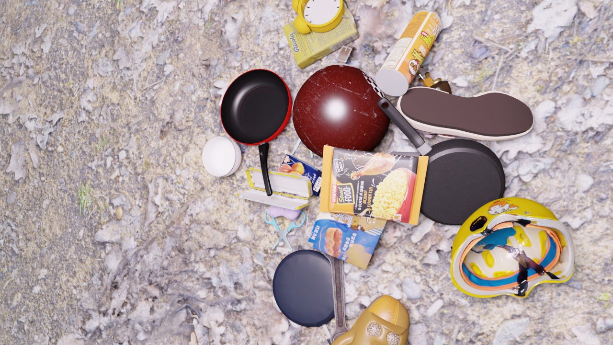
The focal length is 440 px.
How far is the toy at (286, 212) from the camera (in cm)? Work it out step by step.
Opposite edges: (267, 210), (299, 215)
Actual span across the view ≈ 8.5 cm
Span in the image = sqrt((299 - 267)^2 + (215 - 210)^2) = 32 px
Distance = focal length * actual span / span in the image = 440 * 8.5 / 32 = 116.9 cm
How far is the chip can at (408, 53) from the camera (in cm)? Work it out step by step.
Opposite edges: (435, 12), (384, 93)
Actual span across the view ≈ 21.3 cm
Span in the image = sqrt((435 - 384)^2 + (93 - 12)^2) = 96 px
Distance = focal length * actual span / span in the image = 440 * 21.3 / 96 = 97.6 cm
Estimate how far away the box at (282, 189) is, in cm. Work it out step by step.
Opposite edges: (247, 179), (312, 193)
Actual span across the view ≈ 17.2 cm
Span in the image = sqrt((312 - 247)^2 + (193 - 179)^2) = 66 px
Distance = focal length * actual span / span in the image = 440 * 17.2 / 66 = 114.7 cm
